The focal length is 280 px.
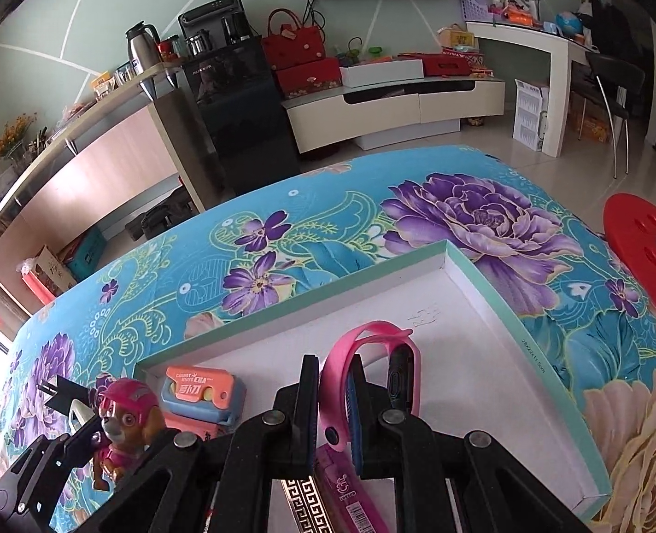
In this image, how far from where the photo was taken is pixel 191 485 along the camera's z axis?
4.6 cm

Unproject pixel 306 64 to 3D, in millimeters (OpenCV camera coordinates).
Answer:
(-100, -971, 1098)

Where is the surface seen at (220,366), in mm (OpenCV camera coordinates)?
(-89, 81, 212)

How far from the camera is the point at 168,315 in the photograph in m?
0.265

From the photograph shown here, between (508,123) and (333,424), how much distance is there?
2076mm

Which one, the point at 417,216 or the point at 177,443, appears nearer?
the point at 177,443

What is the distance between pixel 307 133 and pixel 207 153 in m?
0.528

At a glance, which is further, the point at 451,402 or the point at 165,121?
the point at 165,121

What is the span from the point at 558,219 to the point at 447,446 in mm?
306

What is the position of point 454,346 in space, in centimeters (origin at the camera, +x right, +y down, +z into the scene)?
(9.1, 5.5, 18.1)

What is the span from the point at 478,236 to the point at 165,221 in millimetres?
1141

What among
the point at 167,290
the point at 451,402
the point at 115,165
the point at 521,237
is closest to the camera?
the point at 451,402

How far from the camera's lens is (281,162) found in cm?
121.1

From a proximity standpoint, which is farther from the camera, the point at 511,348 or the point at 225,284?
the point at 225,284

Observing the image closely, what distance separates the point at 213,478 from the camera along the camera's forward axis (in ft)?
0.183

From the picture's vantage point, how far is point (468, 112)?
4.251 ft

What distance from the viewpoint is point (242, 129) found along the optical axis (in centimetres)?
106.0

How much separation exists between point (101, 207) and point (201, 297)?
146.0 cm

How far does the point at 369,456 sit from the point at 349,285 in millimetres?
158

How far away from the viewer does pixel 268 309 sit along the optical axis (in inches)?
8.11

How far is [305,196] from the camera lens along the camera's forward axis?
1.127 ft

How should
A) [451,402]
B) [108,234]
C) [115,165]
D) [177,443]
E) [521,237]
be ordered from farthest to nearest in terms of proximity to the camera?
[108,234] > [115,165] > [521,237] > [451,402] > [177,443]

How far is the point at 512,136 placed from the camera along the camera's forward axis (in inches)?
52.94
